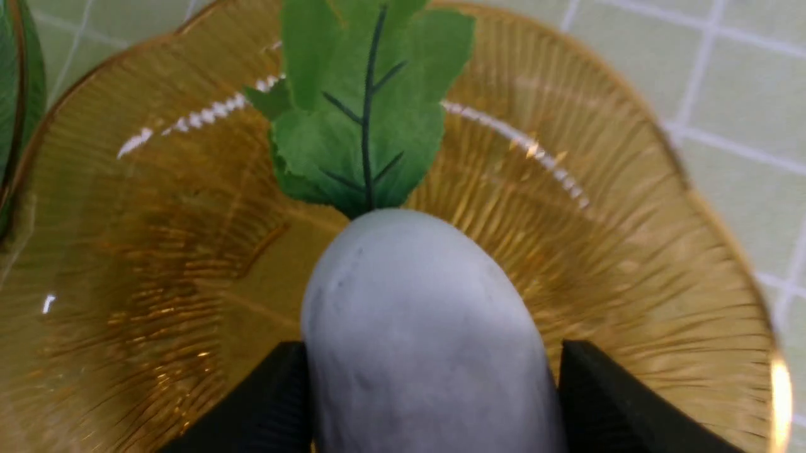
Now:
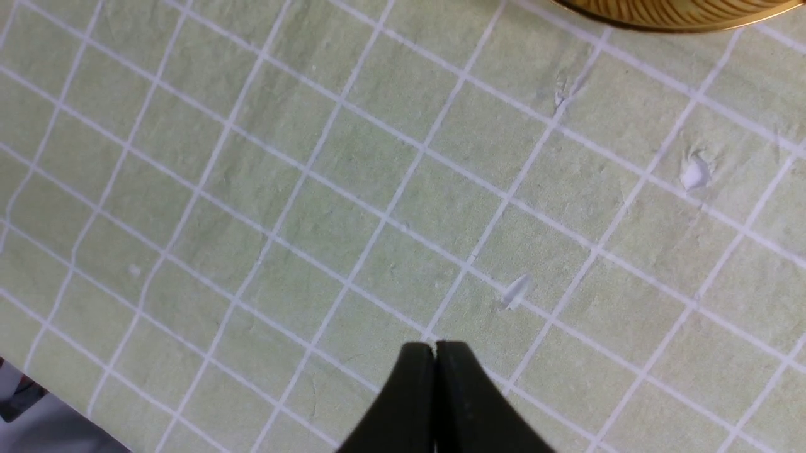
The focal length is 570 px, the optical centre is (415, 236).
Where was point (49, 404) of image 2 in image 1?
out of view
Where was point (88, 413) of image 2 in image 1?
out of view
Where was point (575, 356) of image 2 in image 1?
out of view
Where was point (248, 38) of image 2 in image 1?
out of view
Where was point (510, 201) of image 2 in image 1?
out of view
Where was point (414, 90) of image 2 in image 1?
out of view
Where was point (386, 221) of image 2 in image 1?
out of view
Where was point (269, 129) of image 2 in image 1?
out of view
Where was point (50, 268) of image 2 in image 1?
out of view
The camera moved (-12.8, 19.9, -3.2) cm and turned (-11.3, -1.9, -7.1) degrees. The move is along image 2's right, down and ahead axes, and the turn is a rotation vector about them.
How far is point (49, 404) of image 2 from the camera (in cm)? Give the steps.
In image 1: out of view, so can't triangulate
Estimated depth ≈ 35.4 cm
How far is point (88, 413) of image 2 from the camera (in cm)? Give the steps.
In image 1: out of view, so can't triangulate
Estimated depth ≈ 33.8 cm
